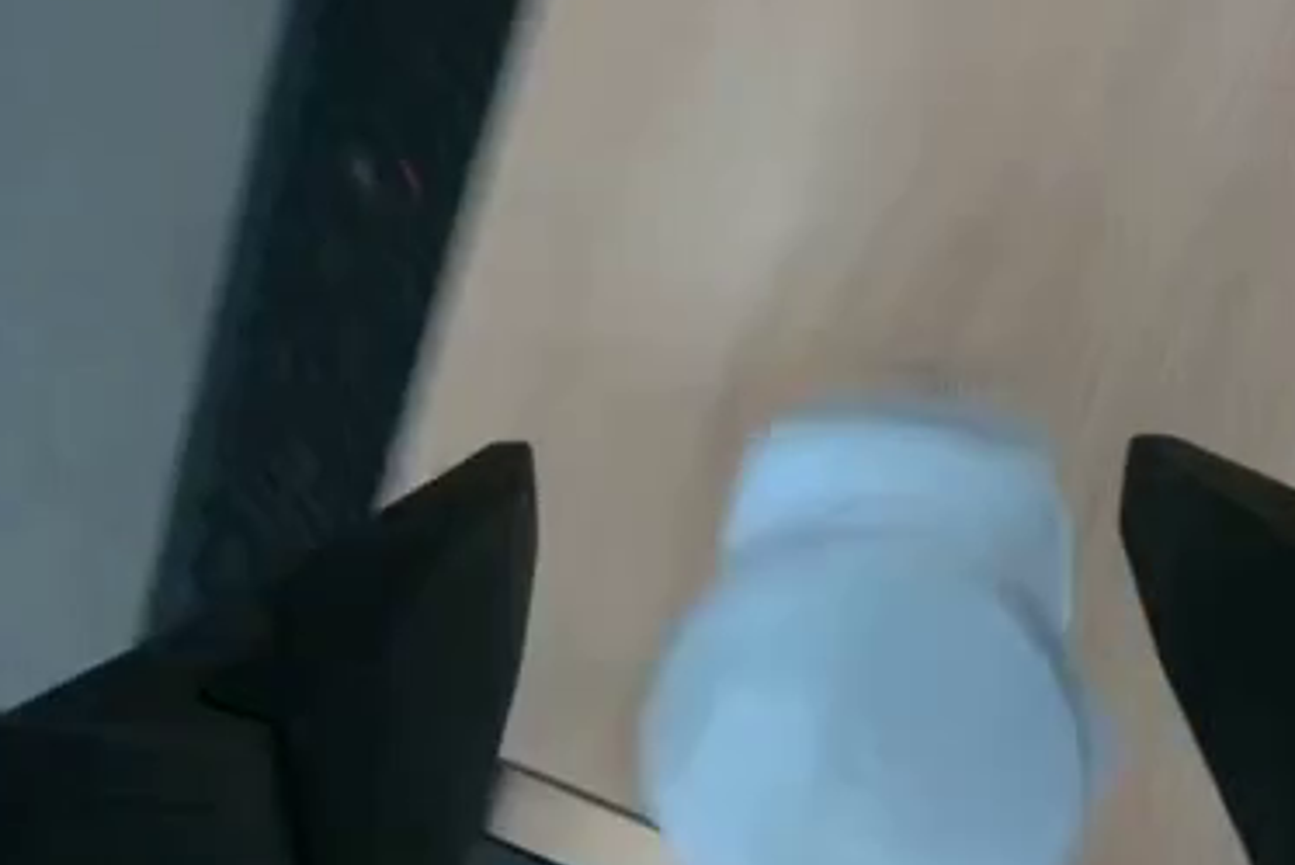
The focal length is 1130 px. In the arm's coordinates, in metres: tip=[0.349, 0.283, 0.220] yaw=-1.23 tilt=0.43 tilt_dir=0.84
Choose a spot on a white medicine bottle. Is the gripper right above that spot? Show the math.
White medicine bottle: pixel (876, 668)
Going straight down, the gripper lands at: (828, 494)
Gap right in the image ≈ 0.006 m
Gap up in the image ≈ -0.014 m
Image right, in the arm's axes = (cos(yaw), sin(yaw)) = (cos(-1.23), sin(-1.23)) = (0.334, -0.942)
Image up, in the arm's axes = (-sin(yaw), cos(yaw)) = (0.942, 0.334)
Move = gap right × image right + gap up × image up = 0.006 × (0.334, -0.942) + (-0.014) × (0.942, 0.334) = (-0.011, -0.010) m
New position = tip + move = (0.349, 0.283) + (-0.011, -0.010) = (0.338, 0.273) m
Distance to move = √((-0.011)² + (-0.010)²) = 0.015 m
Lined up (within 0.02 m)? 0.015 < 0.02, so yes
